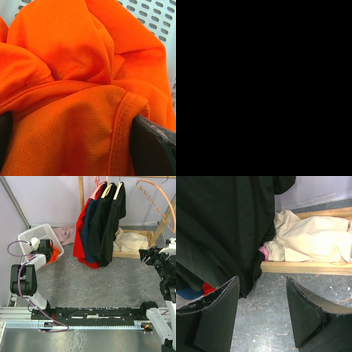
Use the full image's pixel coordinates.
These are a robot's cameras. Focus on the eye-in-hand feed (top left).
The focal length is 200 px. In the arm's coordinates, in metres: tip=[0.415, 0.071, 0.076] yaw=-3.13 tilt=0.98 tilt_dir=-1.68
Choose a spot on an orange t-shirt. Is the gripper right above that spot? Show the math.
Orange t-shirt: pixel (62, 60)
Where the gripper would land: (66, 115)
Error right in the picture ≈ -0.008 m
Error up in the picture ≈ 0.034 m
Picture right, in the arm's axes = (cos(yaw), sin(yaw)) = (cos(-3.13), sin(-3.13)) = (-1.000, -0.012)
Picture up, in the arm's axes = (-sin(yaw), cos(yaw)) = (0.012, -1.000)
Move = error right × picture right + error up × picture up = -0.008 × (-1.000, -0.012) + 0.034 × (0.012, -1.000) = (0.008, -0.034) m
Target = tip + move = (0.415, 0.071) + (0.008, -0.034) = (0.423, 0.037) m
Distance to move = √(0.008² + (-0.034)²) = 0.035 m
Lined up (within 0.02 m)? 0.035 ≥ 0.02, so no
